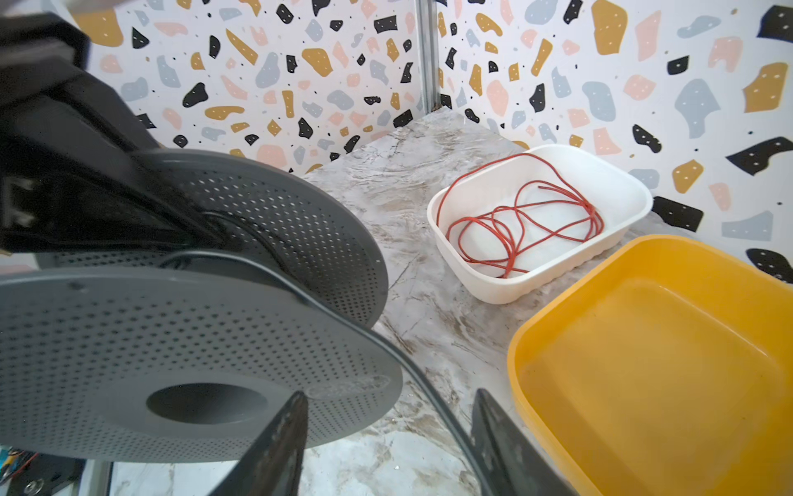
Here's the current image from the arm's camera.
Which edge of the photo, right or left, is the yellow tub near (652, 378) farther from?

left

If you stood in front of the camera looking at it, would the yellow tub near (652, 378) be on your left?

yes

